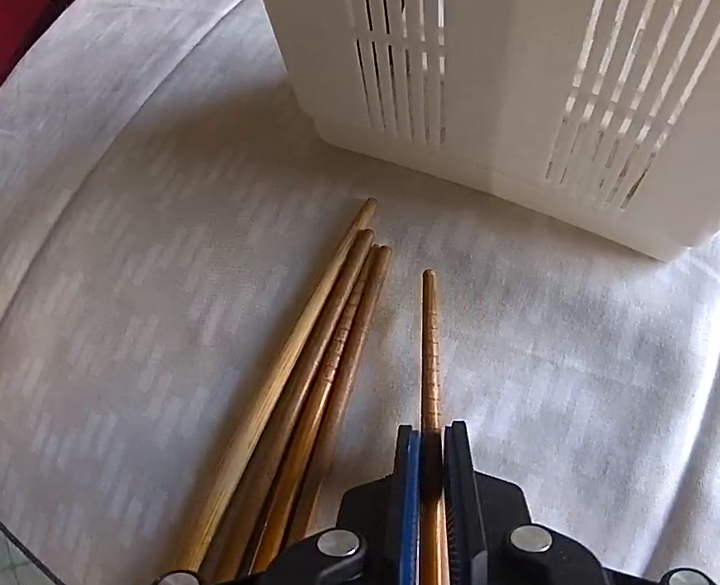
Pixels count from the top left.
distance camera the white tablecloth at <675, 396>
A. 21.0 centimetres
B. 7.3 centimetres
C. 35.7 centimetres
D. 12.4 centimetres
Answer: D
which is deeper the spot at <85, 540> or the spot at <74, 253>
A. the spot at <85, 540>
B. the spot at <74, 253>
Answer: B
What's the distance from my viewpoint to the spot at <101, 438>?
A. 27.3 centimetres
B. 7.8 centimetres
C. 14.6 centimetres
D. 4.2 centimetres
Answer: C
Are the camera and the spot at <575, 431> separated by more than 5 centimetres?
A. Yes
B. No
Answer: A
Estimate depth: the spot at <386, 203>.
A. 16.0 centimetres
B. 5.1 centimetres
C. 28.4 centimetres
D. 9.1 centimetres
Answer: A
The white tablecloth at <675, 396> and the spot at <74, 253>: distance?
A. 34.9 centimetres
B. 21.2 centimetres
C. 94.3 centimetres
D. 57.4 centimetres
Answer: B
